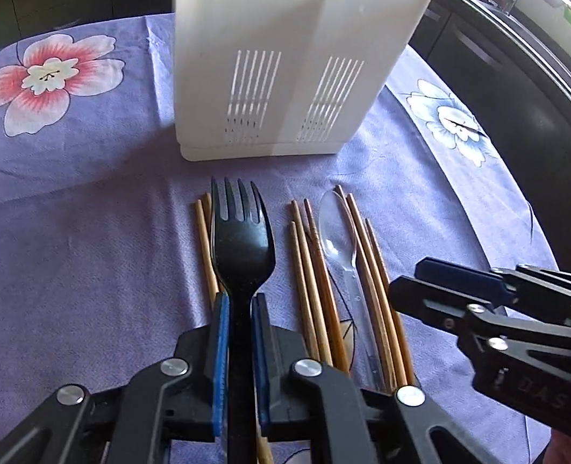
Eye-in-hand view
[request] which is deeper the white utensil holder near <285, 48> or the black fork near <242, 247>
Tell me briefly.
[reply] That would be the white utensil holder.
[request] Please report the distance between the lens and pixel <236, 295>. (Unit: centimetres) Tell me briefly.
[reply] 12.2 cm.
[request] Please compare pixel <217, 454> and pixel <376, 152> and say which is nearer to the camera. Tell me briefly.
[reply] Pixel <217, 454> is closer to the camera.
